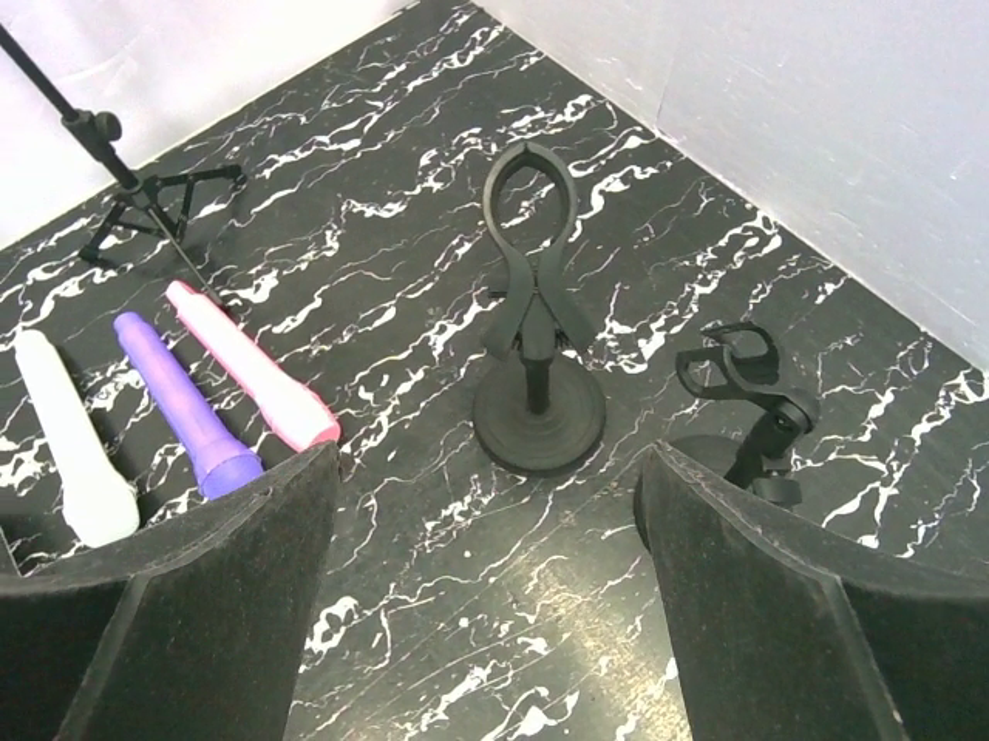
sideways offset of the microphone at pixel (98,494) from fingertips (cm; count right as positive) = -30.6
fingertip approach distance the microphone at pixel (98,494) (cm) = 14.9
